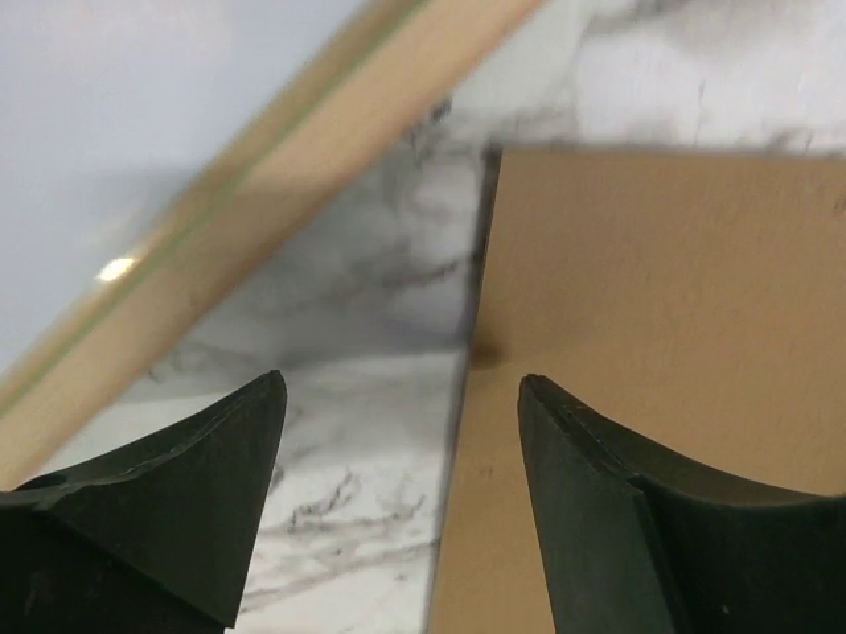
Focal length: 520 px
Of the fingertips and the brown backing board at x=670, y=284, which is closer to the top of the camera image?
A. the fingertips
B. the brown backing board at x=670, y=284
B. the brown backing board at x=670, y=284
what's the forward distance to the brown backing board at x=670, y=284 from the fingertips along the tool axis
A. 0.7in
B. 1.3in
B. 1.3in
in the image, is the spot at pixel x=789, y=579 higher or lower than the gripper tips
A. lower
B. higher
A. lower
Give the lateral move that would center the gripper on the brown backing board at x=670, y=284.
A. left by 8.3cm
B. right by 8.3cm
B. right by 8.3cm
